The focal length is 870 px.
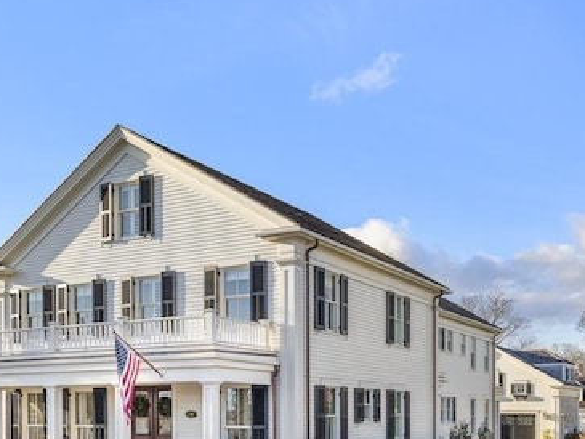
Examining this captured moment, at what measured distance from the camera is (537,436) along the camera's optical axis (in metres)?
56.3

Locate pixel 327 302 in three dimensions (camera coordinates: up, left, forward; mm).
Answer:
(-2199, -935, 23125)

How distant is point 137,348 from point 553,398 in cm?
4173

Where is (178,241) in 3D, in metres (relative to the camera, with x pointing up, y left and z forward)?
(-0.59, 3.08, 23.43)

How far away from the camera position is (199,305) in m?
22.8

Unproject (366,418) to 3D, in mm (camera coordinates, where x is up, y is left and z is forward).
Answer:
(-5823, -2151, 25224)

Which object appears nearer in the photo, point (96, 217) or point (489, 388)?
point (96, 217)

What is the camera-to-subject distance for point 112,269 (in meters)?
24.5

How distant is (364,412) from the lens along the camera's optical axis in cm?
2512

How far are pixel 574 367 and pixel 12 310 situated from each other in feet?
153

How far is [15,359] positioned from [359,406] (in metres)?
9.66

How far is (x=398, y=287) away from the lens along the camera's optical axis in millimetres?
28234

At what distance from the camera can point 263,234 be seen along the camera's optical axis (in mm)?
21720

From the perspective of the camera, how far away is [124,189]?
80.7 feet

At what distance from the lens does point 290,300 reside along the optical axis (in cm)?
2156

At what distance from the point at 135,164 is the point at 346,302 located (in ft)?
23.2

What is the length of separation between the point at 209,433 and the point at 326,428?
4.42 m

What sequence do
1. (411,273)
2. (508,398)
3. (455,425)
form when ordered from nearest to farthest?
(411,273) < (455,425) < (508,398)

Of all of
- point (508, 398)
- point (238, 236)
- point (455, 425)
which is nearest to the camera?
point (238, 236)

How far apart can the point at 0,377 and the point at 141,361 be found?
5148mm

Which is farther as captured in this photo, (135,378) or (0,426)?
(0,426)

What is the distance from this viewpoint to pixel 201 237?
23102 millimetres
